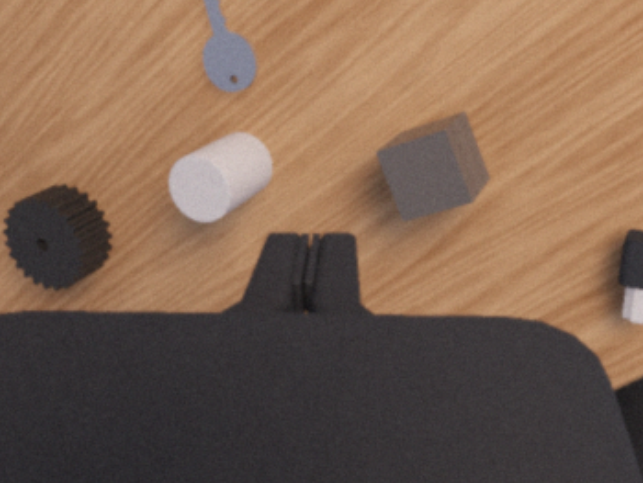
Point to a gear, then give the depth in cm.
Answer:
(57, 235), 40.3 cm

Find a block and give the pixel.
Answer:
(434, 168)

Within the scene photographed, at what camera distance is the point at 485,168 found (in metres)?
0.318

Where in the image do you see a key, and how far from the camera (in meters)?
[226,48], 0.345 meters

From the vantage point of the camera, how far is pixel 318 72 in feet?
1.096

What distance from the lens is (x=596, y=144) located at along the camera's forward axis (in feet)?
0.971

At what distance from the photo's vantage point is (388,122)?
1.080 feet

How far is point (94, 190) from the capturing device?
1.351 feet

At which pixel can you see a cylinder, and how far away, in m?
(219, 177), 0.329 m

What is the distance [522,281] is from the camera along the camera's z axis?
13.06 inches
